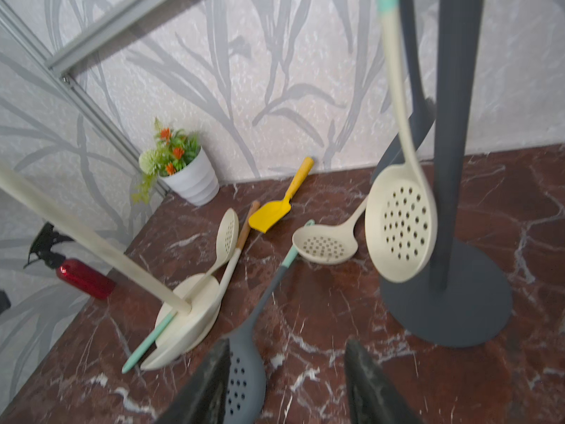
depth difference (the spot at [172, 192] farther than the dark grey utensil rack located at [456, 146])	62.4 centimeters
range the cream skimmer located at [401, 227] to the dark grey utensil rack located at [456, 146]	6.6 centimeters
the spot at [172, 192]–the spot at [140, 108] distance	25.1 centimeters
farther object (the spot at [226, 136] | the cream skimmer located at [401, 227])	The spot at [226, 136]
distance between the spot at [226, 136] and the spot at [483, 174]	53.3 centimeters
